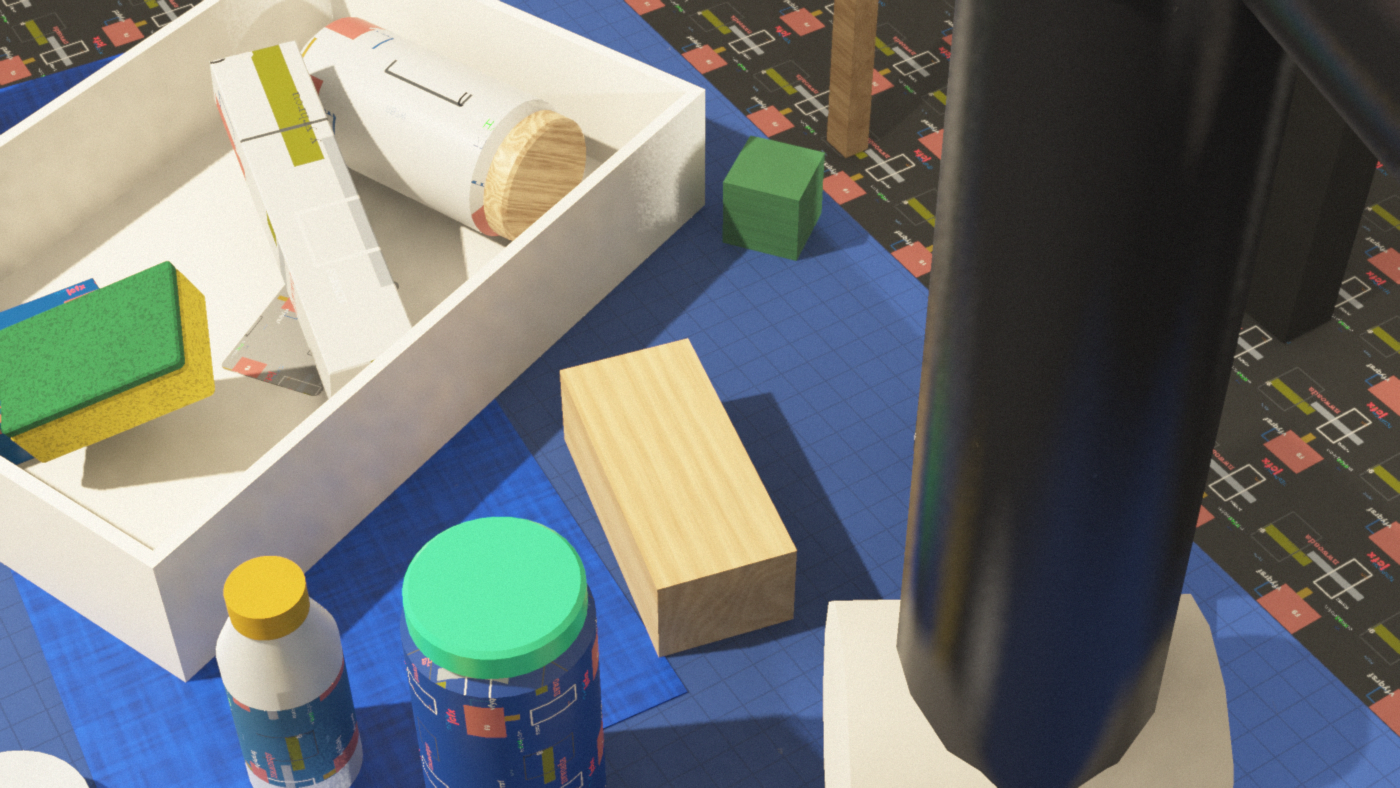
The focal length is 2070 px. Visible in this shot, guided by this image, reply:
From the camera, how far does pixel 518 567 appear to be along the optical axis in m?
0.73

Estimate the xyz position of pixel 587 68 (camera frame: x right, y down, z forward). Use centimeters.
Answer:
(-5.8, -16.8, 107.3)

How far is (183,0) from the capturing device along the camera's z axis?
2.83 meters

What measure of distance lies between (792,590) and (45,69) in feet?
6.92

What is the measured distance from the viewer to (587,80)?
42.45 inches

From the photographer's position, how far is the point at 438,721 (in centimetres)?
73.8

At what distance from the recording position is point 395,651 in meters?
0.89

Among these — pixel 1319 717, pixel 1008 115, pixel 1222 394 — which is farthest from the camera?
pixel 1319 717

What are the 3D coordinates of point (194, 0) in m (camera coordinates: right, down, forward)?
(-0.690, -0.537, 2.831)

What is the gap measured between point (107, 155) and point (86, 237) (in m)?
0.04

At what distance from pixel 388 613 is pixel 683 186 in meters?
0.29

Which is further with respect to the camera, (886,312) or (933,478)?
(886,312)

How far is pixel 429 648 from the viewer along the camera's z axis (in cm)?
71.4

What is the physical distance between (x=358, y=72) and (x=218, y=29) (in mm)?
101

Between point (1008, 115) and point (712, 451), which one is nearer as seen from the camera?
point (1008, 115)

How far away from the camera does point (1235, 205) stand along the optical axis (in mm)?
468

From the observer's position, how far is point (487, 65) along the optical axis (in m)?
1.12
